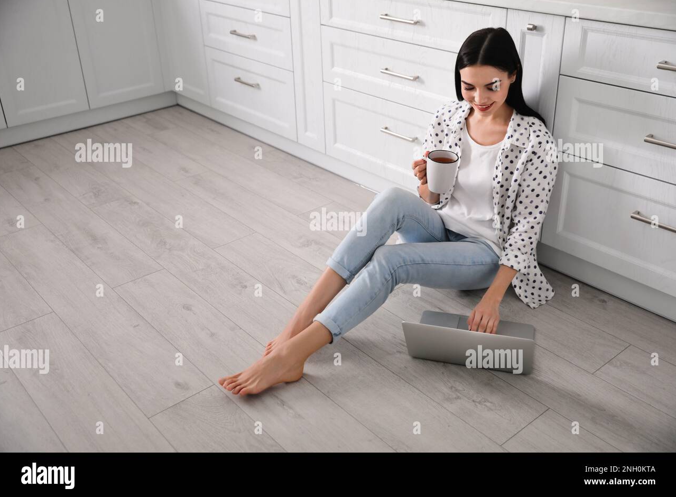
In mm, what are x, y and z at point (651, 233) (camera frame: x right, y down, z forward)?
(842, -40, 1791)

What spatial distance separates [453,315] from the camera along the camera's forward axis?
1.80m

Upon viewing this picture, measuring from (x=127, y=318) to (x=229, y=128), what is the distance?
1677mm

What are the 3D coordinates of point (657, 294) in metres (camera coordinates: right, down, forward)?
(0.90, 0.13, 1.88)

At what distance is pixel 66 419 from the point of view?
1585 mm

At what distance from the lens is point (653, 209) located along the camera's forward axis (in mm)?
1769

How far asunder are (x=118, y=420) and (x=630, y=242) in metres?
1.42

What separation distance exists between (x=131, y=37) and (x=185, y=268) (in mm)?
1780

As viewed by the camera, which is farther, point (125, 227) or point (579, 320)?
point (125, 227)

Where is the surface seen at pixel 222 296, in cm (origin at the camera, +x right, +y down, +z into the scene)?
(-36, 15, 205)

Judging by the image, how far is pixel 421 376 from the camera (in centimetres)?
170

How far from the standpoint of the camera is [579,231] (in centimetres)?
196

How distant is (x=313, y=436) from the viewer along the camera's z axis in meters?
1.52

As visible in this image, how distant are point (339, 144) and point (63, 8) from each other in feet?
5.08

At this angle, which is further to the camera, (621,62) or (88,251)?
(88,251)

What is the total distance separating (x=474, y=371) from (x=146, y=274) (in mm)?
1106

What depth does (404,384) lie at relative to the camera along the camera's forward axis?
1670 mm

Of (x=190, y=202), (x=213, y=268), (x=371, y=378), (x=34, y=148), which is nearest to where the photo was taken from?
(x=371, y=378)

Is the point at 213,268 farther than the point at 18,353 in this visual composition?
Yes

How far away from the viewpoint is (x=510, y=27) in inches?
75.2

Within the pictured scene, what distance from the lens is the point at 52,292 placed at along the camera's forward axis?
209 cm

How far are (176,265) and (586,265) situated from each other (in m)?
1.31

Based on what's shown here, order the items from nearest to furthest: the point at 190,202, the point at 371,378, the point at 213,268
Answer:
the point at 371,378
the point at 213,268
the point at 190,202
